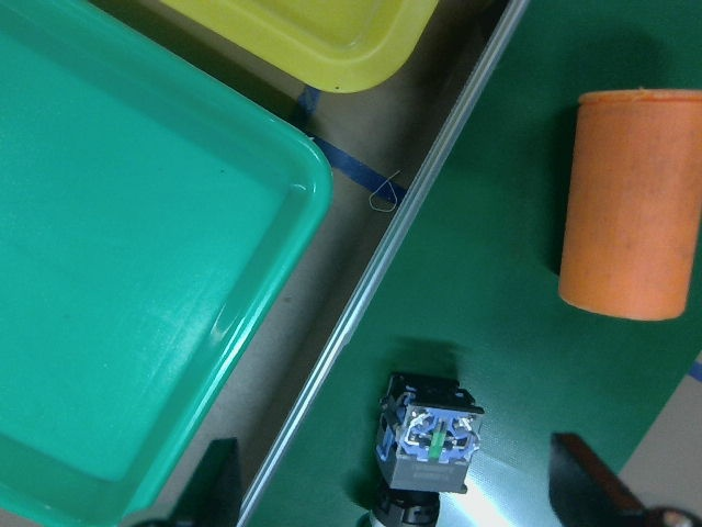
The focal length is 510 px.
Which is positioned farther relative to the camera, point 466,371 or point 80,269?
point 80,269

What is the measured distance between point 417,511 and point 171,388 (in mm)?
150

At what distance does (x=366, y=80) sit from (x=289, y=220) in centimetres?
7.7

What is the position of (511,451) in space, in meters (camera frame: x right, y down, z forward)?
(0.073, 0.087, 0.235)

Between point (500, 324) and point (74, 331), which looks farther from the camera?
point (74, 331)

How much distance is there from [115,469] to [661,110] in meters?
0.322

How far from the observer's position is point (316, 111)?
263mm

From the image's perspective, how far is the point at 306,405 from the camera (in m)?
0.224

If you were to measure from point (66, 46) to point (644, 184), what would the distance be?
262 millimetres

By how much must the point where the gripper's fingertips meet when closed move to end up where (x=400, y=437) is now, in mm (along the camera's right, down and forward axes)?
(8, 14, 51)

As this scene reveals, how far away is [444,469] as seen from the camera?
0.717ft

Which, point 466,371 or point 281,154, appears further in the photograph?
point 281,154

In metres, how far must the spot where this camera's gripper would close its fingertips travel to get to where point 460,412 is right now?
0.061

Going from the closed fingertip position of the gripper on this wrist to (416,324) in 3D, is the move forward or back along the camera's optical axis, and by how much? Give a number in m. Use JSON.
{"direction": "forward", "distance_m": 0.059}

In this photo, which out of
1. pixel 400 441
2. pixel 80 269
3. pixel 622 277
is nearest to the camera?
pixel 622 277

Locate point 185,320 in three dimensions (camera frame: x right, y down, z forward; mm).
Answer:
(-92, 31, 280)

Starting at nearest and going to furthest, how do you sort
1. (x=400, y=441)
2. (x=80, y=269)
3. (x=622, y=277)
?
1. (x=622, y=277)
2. (x=400, y=441)
3. (x=80, y=269)

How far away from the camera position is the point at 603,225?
19.1cm

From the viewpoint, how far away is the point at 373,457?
0.231m

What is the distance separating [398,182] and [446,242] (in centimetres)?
7.3

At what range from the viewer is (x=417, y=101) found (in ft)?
0.872

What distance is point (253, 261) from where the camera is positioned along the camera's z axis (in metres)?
0.272

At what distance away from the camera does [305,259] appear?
0.279 metres

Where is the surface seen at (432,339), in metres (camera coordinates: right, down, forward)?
(0.034, 0.033, 0.221)

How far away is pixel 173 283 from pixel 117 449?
10.5 cm

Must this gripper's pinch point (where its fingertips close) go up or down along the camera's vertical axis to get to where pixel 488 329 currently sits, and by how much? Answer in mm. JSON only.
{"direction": "up", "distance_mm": 29}

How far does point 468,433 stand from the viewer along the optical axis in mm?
216
